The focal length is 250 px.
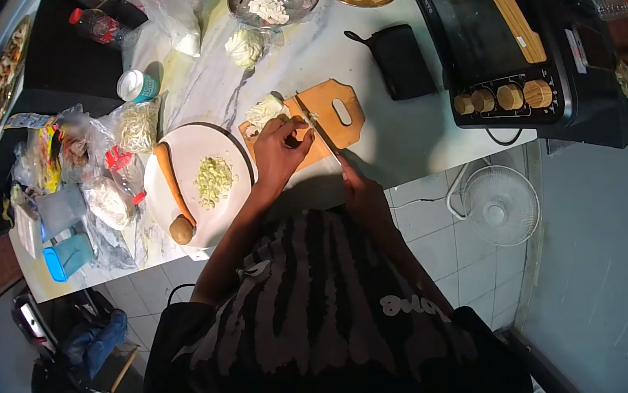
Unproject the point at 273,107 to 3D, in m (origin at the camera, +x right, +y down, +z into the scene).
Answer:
(-0.078, -0.165, 0.445)

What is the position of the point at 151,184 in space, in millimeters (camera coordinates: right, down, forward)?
(-362, -29, 472)

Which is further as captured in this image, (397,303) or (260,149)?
(260,149)

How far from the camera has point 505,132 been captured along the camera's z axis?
49.7 cm

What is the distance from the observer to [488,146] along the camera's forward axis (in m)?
0.506

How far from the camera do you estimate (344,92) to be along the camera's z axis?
1.517ft

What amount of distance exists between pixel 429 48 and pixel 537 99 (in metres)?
0.307

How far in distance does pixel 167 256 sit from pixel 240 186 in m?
0.273

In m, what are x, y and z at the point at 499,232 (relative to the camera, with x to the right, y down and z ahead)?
(1.005, 0.192, 1.083)

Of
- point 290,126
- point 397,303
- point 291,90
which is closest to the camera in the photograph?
point 397,303

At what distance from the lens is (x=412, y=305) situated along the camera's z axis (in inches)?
9.20

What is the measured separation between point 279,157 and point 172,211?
0.281 metres

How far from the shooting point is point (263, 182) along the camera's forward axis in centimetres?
44.6

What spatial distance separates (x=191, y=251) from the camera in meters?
0.524

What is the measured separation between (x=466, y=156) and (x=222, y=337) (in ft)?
1.947

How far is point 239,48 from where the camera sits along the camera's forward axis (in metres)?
0.399

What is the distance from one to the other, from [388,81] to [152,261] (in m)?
0.692

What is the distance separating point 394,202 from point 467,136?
100.9 cm

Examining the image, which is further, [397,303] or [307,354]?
[397,303]

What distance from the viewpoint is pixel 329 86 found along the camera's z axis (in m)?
0.459

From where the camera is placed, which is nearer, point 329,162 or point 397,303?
point 397,303

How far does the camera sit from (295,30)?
1.429 ft

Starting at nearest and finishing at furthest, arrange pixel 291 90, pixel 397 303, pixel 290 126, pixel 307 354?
1. pixel 307 354
2. pixel 397 303
3. pixel 290 126
4. pixel 291 90
